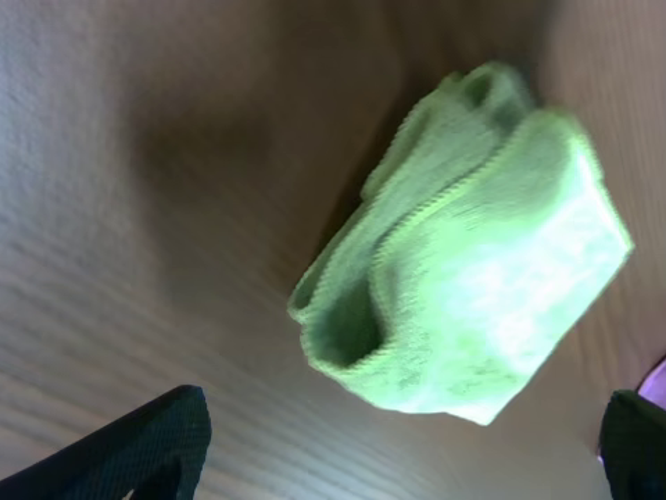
- the cloth located at (472, 259) left/right of gripper: right
- the cloth located at (472, 259) camera distance: 18 centimeters
